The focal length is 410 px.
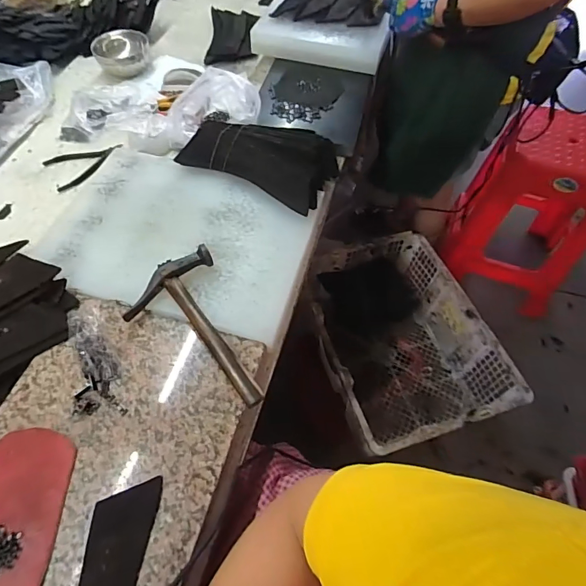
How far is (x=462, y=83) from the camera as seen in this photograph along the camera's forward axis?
0.794m

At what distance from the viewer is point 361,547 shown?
266 millimetres

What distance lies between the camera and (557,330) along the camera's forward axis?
155.8 centimetres

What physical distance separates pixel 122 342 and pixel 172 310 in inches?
3.09

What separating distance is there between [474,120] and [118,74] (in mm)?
786

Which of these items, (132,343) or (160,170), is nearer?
(132,343)

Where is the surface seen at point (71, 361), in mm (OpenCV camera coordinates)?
(-296, 91, 540)

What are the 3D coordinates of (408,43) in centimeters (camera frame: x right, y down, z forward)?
(23.0, -50.1, 82.9)

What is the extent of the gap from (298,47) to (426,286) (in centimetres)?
64.0

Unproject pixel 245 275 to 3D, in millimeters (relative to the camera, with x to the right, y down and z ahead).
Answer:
(-71, -26, 609)

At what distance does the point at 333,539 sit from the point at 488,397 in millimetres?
753

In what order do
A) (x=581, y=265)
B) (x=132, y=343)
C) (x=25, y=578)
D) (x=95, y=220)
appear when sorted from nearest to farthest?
(x=25, y=578) → (x=132, y=343) → (x=95, y=220) → (x=581, y=265)

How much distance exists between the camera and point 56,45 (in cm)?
96.6

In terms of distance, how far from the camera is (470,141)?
899 millimetres

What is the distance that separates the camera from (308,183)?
0.662 metres

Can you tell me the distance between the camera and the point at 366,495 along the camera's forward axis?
284mm

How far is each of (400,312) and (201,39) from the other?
86.3 centimetres

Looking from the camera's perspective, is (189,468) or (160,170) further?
(160,170)

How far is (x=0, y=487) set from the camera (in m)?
0.452

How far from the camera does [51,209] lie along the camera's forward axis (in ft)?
2.399

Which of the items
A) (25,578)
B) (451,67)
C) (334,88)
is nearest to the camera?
(25,578)

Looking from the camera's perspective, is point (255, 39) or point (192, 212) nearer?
point (192, 212)

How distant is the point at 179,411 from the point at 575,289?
5.298 ft
